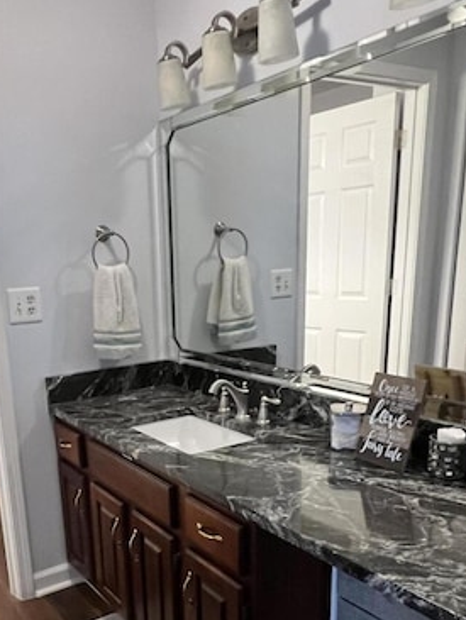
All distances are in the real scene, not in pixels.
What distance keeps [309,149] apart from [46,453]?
143 centimetres

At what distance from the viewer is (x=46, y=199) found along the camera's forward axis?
227 centimetres

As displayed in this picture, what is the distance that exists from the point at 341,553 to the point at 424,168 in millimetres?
999

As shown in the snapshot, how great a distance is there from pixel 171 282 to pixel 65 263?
47 cm

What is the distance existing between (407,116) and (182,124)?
1.00m

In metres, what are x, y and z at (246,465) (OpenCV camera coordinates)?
(0.03, 0.43, 1.62)

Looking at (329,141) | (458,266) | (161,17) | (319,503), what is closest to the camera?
(319,503)

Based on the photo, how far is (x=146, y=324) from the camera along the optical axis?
256 cm

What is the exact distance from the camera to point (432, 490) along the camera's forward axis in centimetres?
146

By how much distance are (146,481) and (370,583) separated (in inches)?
32.4

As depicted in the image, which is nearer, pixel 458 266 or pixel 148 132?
pixel 458 266

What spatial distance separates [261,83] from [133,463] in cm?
125

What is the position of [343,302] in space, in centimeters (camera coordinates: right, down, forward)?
(31, 0, 192)

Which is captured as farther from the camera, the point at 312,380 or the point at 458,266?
the point at 312,380

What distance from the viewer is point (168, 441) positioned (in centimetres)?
198

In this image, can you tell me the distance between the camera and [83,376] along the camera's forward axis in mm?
2363

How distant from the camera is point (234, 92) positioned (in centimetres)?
222

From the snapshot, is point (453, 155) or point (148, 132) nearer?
point (453, 155)

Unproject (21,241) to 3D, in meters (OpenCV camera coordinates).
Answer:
(-0.78, -0.23, 2.21)

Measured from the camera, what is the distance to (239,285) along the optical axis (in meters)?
2.33

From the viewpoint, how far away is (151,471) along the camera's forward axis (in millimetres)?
1668

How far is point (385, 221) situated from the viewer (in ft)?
5.94

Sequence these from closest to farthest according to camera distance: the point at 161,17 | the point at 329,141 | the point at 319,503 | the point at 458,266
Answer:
the point at 319,503
the point at 458,266
the point at 329,141
the point at 161,17
